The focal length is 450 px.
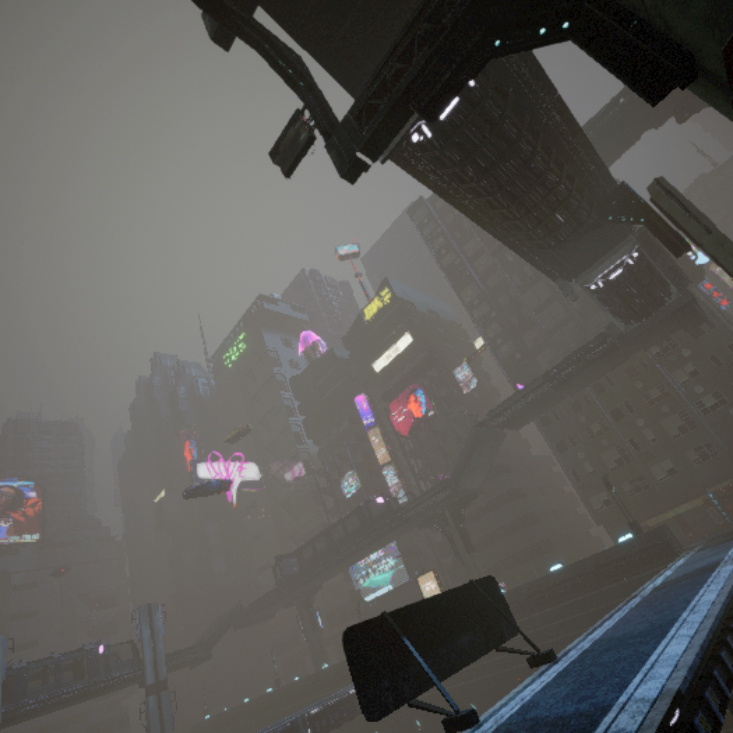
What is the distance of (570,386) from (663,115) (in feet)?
76.4

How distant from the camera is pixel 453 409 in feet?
182

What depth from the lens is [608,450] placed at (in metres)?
42.1

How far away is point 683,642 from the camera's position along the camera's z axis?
9322mm

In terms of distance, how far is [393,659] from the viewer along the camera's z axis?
11.3m

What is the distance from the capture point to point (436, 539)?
61354mm

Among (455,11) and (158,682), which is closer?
(455,11)

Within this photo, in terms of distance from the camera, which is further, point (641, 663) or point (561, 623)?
point (561, 623)

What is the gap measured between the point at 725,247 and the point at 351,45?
16703 millimetres

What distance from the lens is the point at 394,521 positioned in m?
45.2

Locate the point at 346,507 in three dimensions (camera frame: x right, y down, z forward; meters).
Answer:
(-2.78, 21.01, 65.50)

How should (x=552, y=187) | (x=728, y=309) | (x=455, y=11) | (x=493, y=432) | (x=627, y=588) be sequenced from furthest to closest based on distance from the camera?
(x=728, y=309) → (x=493, y=432) → (x=627, y=588) → (x=552, y=187) → (x=455, y=11)

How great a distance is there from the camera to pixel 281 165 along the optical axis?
45.8ft

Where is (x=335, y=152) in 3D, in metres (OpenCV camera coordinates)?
(-0.82, -5.86, 12.57)

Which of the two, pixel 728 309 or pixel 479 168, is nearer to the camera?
pixel 479 168

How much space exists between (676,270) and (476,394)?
35.1m

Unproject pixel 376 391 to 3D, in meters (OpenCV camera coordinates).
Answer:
(1.71, 4.20, 72.06)

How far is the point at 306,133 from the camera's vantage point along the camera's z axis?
1325 cm

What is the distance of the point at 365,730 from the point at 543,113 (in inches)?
2086

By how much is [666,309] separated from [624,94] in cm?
1743

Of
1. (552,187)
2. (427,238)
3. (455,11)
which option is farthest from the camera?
(427,238)

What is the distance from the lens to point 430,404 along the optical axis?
54500mm

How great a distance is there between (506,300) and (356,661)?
155 ft
